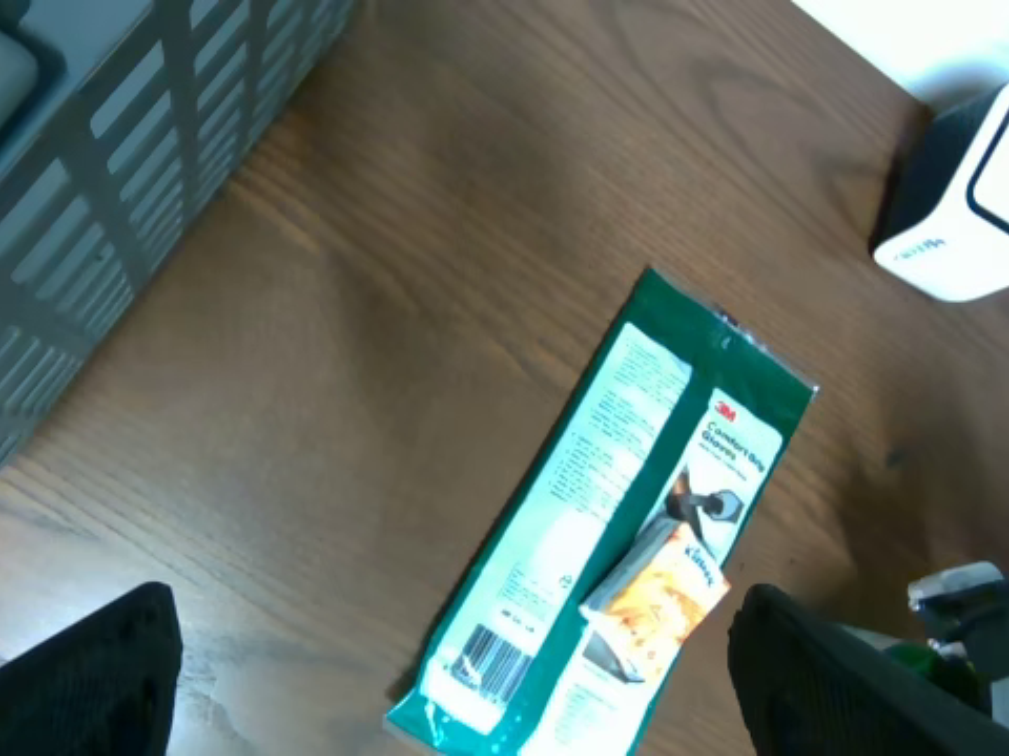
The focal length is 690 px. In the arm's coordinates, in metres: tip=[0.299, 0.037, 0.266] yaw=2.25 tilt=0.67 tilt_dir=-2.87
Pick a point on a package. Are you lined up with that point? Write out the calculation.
Package: pixel (661, 452)
Where the gripper would land if lowered straight down: (297, 516)
Offset right in the image ≈ 0.207 m
Offset up in the image ≈ 0.038 m
Image right, in the arm's axes = (cos(yaw), sin(yaw)) = (cos(2.25), sin(2.25)) = (-0.628, 0.778)
Image up, in the arm's axes = (-sin(yaw), cos(yaw)) = (-0.778, -0.628)
Move = offset right × image right + offset up × image up = 0.207 × (-0.628, 0.778) + 0.038 × (-0.778, -0.628) = (-0.160, 0.137) m
Goal = tip + move = (0.299, 0.037) + (-0.160, 0.137) = (0.139, 0.174) m
Length of the move = √((-0.160)² + 0.137²) = 0.211 m
Lined up (within 0.02 m)? 0.211 ≥ 0.02, so no
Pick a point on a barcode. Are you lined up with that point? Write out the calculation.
Barcode: pixel (488, 670)
Where the gripper would land if lowered straight down: (297, 516)
Offset right in the image ≈ 0.102 m
Offset up in the image ≈ -0.079 m
Image right, in the arm's axes = (cos(yaw), sin(yaw)) = (cos(2.25), sin(2.25)) = (-0.628, 0.778)
Image up, in the arm's axes = (-sin(yaw), cos(yaw)) = (-0.778, -0.628)
Move = offset right × image right + offset up × image up = 0.102 × (-0.628, 0.778) + (-0.079) × (-0.778, -0.628) = (-0.003, 0.129) m
Goal = tip + move = (0.299, 0.037) + (-0.003, 0.129) = (0.296, 0.166) m
Length of the move = √((-0.003)² + 0.129²) = 0.129 m
Lined up (within 0.02 m)? 0.129 ≥ 0.02, so no
